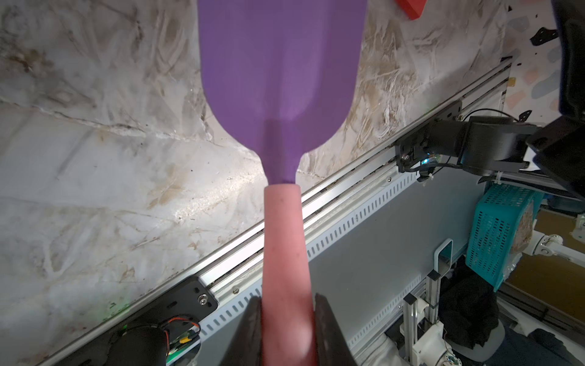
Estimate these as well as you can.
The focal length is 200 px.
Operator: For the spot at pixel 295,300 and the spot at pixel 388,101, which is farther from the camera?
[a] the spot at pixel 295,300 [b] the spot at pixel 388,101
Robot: b
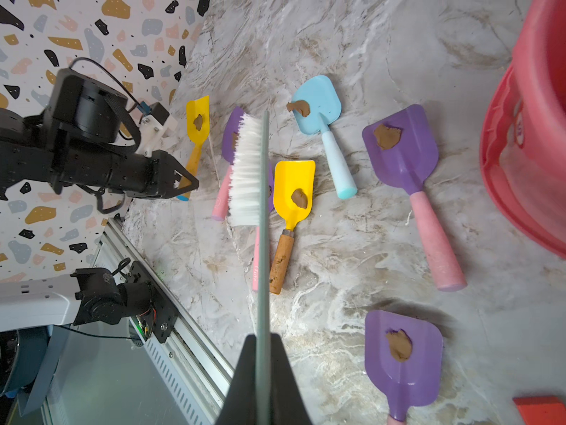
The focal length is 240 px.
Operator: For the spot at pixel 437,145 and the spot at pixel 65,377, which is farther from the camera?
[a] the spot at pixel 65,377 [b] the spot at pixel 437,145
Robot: a
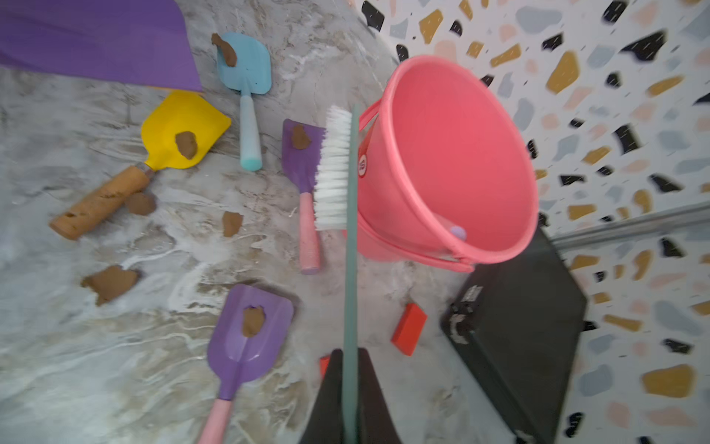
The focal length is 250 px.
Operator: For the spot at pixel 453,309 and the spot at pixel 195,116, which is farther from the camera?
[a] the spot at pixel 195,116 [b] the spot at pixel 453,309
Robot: b
